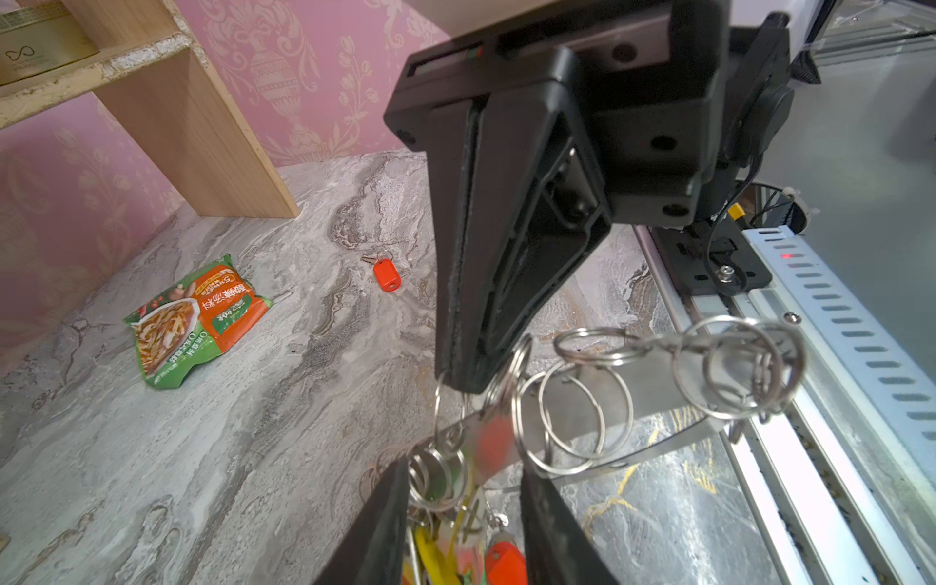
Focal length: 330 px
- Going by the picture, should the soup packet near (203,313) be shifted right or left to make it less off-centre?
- right
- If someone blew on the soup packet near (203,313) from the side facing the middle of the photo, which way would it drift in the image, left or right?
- left
